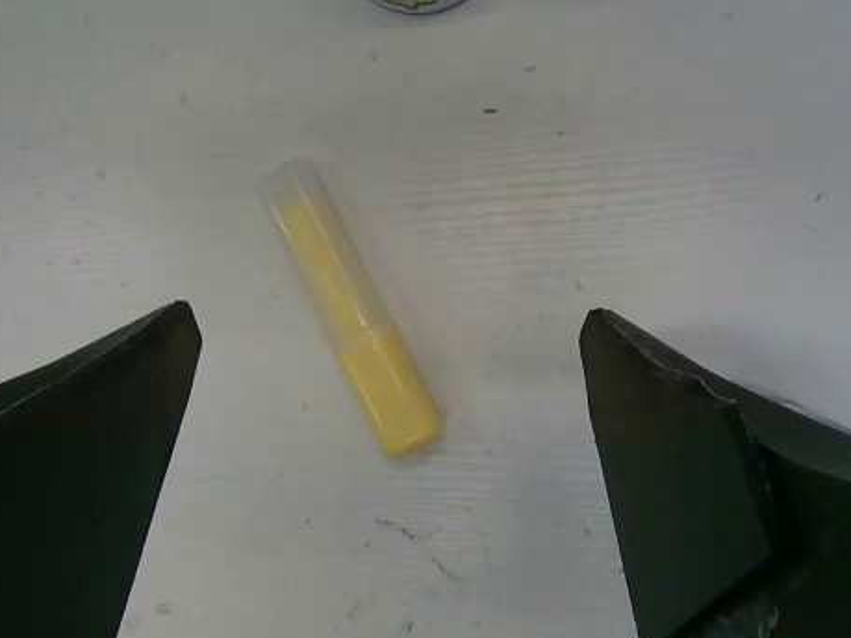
Relative to the hand, does the yellow marker at x=349, y=334 fall on the left or right?
(a) left
(b) right
-> a
How much further along its pointing direction must the tool tip go to reach the level of the yellow marker at x=349, y=334?
(a) 6.1 centimeters
(b) 20.9 centimeters
(c) 11.3 centimeters
-> a
